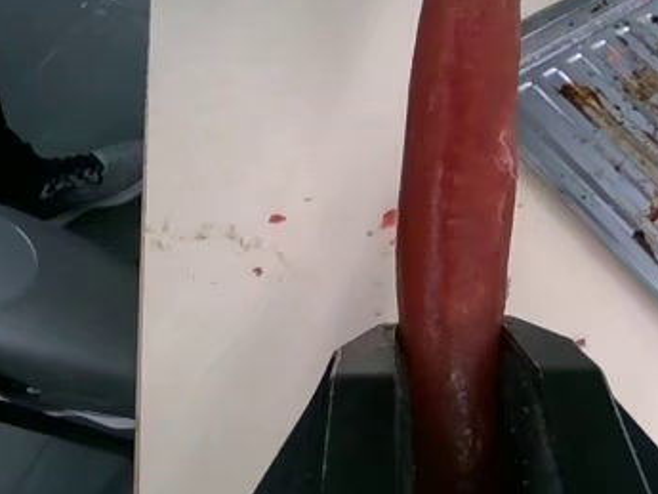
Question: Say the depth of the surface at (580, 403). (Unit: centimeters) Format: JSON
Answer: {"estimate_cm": 7.0}

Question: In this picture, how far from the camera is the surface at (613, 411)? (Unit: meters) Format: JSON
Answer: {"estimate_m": 0.070}

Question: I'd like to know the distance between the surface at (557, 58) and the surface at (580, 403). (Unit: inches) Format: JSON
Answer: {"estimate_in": 9.4}

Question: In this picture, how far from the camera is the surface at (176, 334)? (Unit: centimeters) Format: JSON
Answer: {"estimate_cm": 25.4}

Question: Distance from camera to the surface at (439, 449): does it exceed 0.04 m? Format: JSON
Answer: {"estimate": true}

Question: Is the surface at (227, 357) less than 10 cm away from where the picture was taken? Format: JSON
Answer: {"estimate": false}

